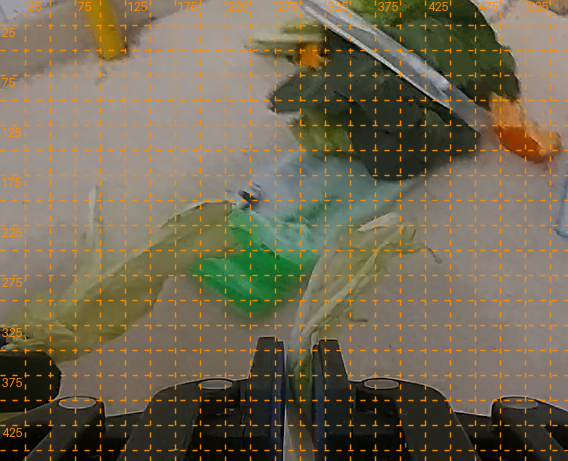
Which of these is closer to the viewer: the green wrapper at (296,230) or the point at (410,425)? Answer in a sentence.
The point at (410,425) is closer.
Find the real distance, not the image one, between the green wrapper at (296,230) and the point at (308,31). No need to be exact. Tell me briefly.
Somewhere around 150 millimeters.
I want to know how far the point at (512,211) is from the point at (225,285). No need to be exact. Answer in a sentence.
I'd say 139 millimeters.
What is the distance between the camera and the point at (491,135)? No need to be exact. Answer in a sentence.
The point at (491,135) sits about 325 millimeters away.
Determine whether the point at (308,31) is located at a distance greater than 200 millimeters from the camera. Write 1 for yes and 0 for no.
1
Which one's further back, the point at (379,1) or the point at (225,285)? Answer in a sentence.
The more distant is the point at (379,1).
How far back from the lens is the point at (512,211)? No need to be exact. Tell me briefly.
Estimated at 289 millimeters.
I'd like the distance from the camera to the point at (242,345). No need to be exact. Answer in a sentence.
It's roughly 259 millimeters from the lens.
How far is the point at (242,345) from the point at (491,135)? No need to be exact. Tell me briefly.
Around 174 millimeters.
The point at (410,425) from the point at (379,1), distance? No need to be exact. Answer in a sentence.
I'd say 334 millimeters.
